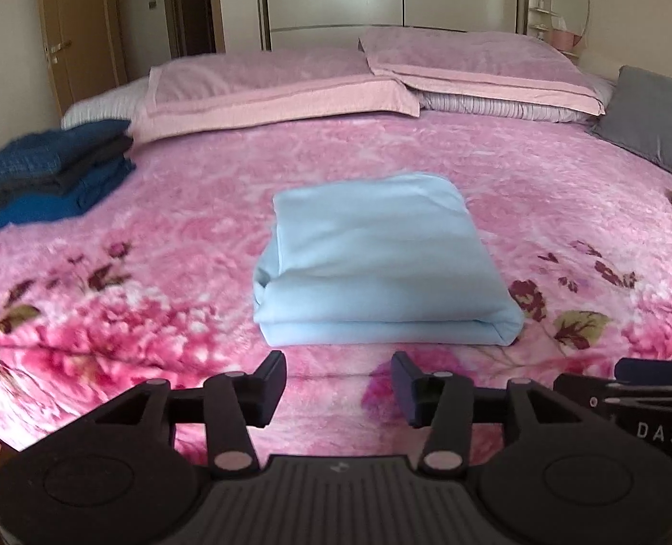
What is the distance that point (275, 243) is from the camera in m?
0.361

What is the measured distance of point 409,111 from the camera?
2.674ft

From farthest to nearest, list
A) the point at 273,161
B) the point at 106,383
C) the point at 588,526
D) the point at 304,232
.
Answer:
the point at 273,161, the point at 304,232, the point at 106,383, the point at 588,526

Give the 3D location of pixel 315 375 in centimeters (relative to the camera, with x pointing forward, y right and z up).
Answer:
(27.7, -1.7, -8.2)

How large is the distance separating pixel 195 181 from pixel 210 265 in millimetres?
294

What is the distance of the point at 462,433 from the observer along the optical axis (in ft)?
0.226

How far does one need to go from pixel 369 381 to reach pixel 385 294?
0.229ft

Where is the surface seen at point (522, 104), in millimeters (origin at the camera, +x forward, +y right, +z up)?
(871, 549, 498)

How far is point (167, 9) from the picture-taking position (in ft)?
7.436

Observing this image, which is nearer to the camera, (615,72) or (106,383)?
(106,383)

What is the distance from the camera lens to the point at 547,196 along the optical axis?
1.693ft

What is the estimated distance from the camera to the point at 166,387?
0.089m

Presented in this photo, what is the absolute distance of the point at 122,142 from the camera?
0.622 m

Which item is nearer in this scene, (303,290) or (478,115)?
(303,290)

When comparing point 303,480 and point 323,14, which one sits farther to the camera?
point 323,14

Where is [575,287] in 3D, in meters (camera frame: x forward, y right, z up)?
(0.331, 0.265, -0.017)

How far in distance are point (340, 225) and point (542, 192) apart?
0.396 metres

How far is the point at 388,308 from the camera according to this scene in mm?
273

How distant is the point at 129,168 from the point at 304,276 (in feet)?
1.992

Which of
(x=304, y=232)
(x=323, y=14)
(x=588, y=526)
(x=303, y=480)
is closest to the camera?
(x=588, y=526)

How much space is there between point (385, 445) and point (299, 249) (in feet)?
0.640

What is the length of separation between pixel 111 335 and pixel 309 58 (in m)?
0.847

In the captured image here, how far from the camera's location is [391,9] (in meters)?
1.831
